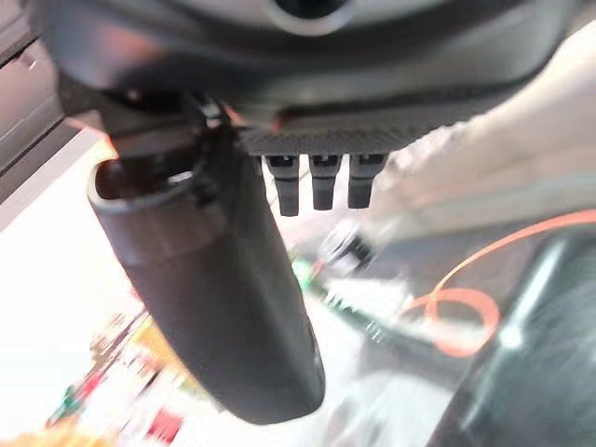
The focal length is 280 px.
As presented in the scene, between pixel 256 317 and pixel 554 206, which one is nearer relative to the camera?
pixel 256 317

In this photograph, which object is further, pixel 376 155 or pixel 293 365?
pixel 376 155

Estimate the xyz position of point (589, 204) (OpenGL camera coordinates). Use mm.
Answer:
(257, 24, -240)

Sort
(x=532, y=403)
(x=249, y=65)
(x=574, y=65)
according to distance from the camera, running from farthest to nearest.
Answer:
(x=574, y=65) > (x=532, y=403) > (x=249, y=65)

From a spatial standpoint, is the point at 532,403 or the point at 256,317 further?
the point at 532,403

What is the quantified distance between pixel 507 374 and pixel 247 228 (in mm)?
237

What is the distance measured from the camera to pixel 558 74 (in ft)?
1.224

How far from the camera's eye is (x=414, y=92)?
4.8 centimetres

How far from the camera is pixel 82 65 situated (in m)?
0.043

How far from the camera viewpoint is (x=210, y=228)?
0.057 metres

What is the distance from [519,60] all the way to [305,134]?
0.124 feet

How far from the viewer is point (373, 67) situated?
45mm

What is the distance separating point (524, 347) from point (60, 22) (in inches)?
11.14

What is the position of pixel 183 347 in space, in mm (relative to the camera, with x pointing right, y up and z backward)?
(-30, -31, -76)

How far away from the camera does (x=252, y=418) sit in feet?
0.312

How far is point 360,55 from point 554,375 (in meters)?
0.237

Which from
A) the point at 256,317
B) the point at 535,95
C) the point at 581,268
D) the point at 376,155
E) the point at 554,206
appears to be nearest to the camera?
the point at 256,317

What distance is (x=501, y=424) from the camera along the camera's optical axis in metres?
0.181

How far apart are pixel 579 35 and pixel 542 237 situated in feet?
1.031

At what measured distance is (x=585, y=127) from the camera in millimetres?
387

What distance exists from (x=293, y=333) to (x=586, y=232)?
0.269 m

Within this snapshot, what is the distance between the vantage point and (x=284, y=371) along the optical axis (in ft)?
0.285

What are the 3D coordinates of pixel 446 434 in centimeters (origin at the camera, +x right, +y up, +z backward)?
(11.1, -14.9, -20.4)
